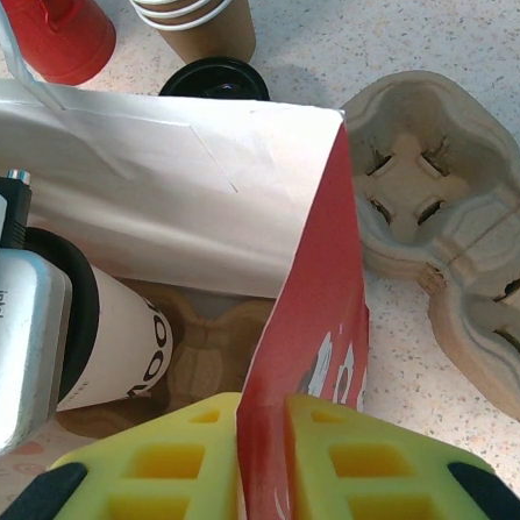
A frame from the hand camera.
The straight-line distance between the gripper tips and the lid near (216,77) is 315 millimetres.
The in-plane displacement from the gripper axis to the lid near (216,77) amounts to 34 millimetres to the left and 33 millimetres up.
